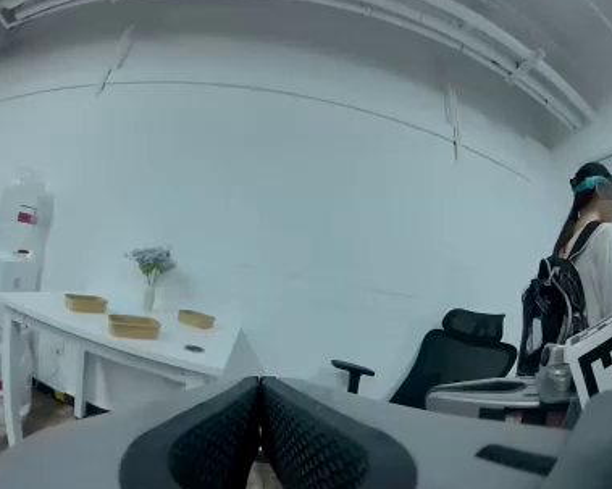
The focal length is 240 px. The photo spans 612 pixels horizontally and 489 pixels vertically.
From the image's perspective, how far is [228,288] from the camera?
119.6 centimetres

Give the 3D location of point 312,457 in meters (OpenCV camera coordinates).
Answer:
(0.005, 0.071, 0.066)

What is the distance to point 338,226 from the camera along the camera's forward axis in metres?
1.360

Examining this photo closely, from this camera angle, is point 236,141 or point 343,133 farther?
point 343,133

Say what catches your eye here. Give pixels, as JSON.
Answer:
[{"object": "person", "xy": [588, 275]}]

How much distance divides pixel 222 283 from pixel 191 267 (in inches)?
7.32

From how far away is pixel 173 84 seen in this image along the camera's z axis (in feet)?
4.344

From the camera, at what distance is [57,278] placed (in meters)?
0.991

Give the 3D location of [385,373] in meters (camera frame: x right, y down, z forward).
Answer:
(0.472, 0.724, 1.296)

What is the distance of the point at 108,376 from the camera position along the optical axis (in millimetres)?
968

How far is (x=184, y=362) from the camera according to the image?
0.571m

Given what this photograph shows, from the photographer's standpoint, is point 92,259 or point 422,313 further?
point 422,313

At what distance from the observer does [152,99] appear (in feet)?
4.202

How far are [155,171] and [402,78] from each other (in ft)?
6.140

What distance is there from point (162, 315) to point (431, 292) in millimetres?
1492

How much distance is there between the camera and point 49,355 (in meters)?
0.901

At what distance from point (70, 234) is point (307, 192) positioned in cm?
144.8
